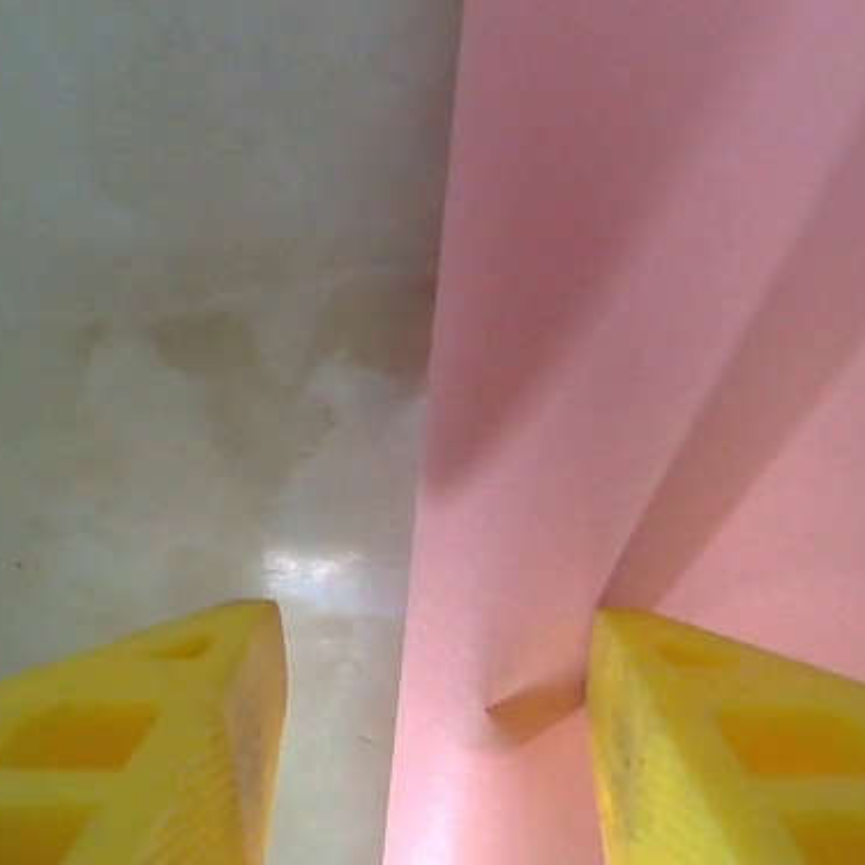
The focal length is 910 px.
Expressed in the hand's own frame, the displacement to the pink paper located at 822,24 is 0.043m right, 0.057m up and 0.037m forward.
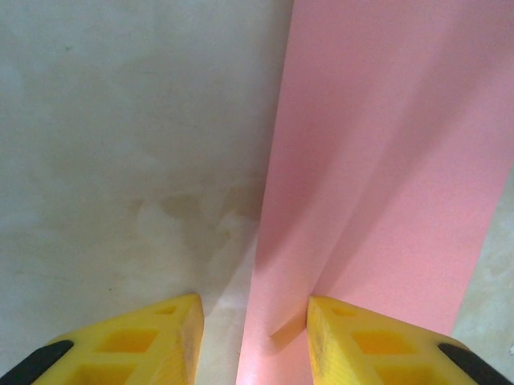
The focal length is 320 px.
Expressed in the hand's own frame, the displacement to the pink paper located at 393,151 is 0.042m right, 0.042m up and 0.023m forward.
